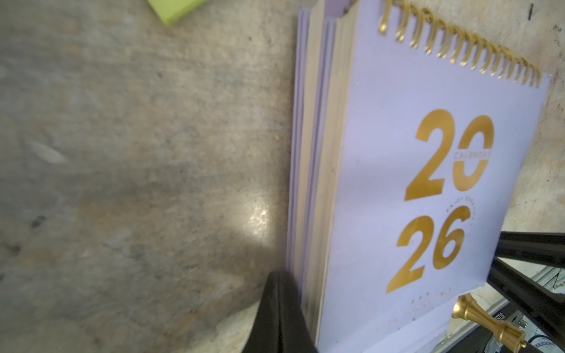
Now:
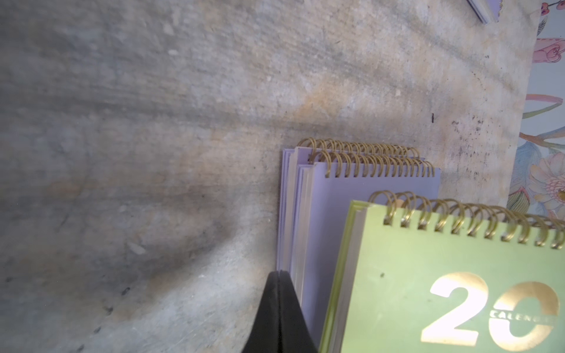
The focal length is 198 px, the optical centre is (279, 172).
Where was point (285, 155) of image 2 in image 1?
[303, 17]
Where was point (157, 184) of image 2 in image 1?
[66, 35]
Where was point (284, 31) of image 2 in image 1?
out of view
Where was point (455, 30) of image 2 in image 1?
out of view
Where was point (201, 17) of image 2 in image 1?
out of view
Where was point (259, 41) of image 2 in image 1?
out of view
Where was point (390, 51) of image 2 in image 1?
out of view
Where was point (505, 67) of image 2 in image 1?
out of view
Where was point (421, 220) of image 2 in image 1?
moved
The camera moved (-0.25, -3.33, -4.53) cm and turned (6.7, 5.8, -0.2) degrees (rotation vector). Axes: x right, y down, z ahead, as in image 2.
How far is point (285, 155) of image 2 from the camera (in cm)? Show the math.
Same point in image 1: (303, 17)
Lens distortion: small, but non-square pixels can throw off triangulation
Depth by eye ≈ 12.1 cm
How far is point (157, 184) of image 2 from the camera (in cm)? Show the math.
Same point in image 1: (66, 35)
Lens distortion: small, but non-square pixels can throw off triangulation
Depth by eye ≈ 9.4 cm
